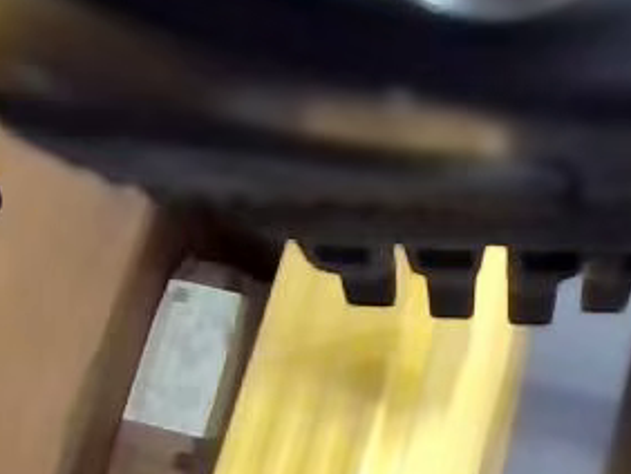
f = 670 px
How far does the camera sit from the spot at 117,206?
Approx. 0.459 meters

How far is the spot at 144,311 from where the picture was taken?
Approx. 0.449 meters

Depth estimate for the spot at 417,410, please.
Approx. 0.194 meters

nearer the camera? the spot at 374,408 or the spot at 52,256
The spot at 374,408

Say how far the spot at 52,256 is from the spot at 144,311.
Approx. 0.064 meters

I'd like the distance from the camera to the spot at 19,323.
Approx. 0.462 meters

